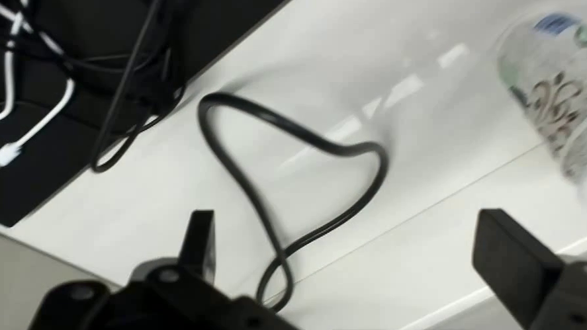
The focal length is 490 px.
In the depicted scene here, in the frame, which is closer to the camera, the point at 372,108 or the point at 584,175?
the point at 584,175

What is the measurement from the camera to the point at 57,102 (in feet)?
1.040

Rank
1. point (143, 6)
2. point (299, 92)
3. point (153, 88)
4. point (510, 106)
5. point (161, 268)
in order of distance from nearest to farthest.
point (161, 268), point (143, 6), point (153, 88), point (299, 92), point (510, 106)

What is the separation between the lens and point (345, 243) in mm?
535

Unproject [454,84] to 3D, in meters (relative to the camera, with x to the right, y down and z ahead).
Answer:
(0.128, -0.065, 0.402)

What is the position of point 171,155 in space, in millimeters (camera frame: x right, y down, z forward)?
(-98, -8, 385)

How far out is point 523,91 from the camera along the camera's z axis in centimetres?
34.9

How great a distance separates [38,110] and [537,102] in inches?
13.05

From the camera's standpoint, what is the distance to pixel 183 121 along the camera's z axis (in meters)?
0.364

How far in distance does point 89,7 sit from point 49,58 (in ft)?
0.138

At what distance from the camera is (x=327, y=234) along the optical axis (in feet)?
1.686

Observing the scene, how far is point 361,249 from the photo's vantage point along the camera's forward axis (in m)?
0.549

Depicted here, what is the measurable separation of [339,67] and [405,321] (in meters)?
0.472

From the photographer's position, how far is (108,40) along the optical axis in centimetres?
29.6

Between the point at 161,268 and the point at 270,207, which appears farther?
the point at 270,207

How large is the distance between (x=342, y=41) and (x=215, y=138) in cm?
12.2

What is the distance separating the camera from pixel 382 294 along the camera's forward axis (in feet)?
2.076

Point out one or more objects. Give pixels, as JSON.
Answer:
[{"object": "black cable", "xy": [257, 200]}]
